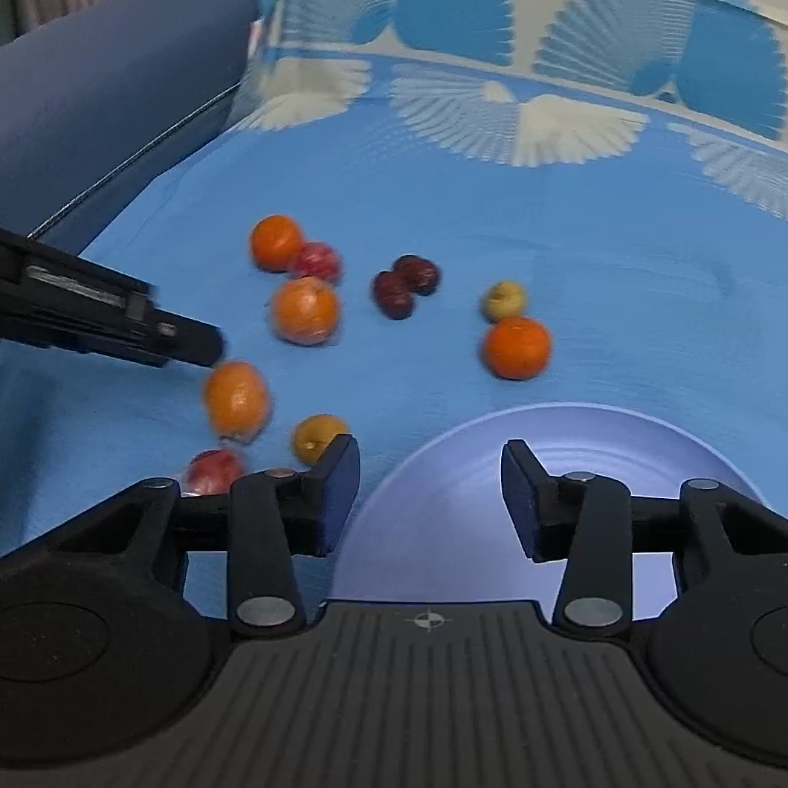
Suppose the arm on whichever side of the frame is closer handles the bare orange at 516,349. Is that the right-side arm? yes
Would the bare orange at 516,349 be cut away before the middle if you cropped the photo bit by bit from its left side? no
